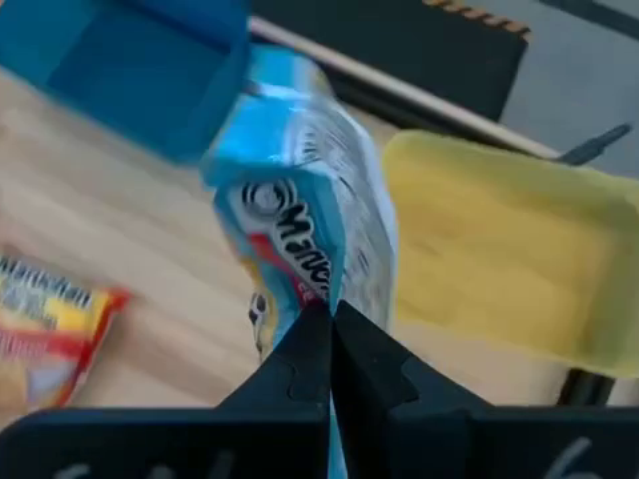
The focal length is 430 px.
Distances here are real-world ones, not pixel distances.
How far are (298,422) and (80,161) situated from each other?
1.316 feet

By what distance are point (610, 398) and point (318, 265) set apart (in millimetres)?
324

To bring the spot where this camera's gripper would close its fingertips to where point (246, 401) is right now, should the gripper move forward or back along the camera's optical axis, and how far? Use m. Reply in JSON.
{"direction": "back", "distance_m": 0.051}

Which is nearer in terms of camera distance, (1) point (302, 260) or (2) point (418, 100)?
(1) point (302, 260)

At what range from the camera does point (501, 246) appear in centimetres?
34.8

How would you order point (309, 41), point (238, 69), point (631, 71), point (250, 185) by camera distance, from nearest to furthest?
point (250, 185)
point (238, 69)
point (309, 41)
point (631, 71)

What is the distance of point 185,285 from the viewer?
1.128 feet

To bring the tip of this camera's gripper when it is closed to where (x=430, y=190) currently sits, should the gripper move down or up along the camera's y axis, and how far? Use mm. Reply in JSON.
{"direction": "up", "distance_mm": 58}

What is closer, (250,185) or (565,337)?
(250,185)

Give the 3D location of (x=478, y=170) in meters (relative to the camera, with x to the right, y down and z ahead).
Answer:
(0.126, -0.055, 0.351)

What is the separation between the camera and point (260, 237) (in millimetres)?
99

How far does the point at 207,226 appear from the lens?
35.6 centimetres

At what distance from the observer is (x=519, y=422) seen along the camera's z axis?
0.117 ft

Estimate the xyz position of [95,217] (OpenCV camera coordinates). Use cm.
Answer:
(-19.2, -1.9, 35.5)

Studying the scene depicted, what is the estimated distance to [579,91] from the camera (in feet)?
4.113

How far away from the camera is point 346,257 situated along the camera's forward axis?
11.1 cm

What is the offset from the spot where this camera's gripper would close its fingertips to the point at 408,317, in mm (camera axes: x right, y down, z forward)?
(64, 41, 226)

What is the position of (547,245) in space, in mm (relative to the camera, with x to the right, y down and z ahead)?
(178, 5, 348)

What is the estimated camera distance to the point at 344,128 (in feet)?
0.376

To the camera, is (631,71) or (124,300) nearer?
(124,300)

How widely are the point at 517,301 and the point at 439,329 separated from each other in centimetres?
6.3

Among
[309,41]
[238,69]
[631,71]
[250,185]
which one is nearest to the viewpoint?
[250,185]

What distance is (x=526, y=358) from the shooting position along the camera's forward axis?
332 mm

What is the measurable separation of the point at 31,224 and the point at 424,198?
13.07 inches

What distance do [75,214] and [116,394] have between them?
6.07 inches

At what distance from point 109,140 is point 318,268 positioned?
341mm

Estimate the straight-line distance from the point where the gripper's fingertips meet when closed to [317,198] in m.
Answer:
0.032
